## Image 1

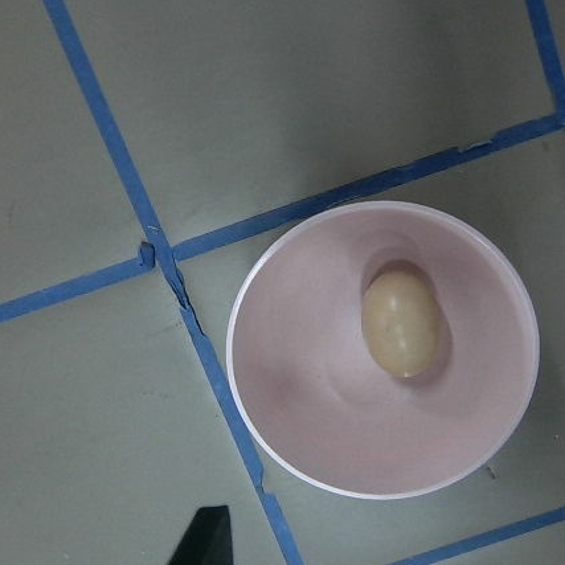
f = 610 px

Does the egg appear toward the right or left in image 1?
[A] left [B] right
B
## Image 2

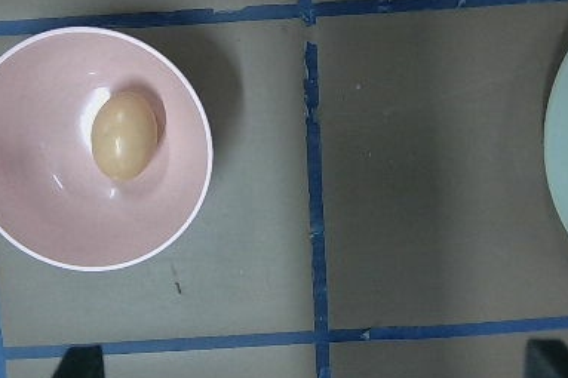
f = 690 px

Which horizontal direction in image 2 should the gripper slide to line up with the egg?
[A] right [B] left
B
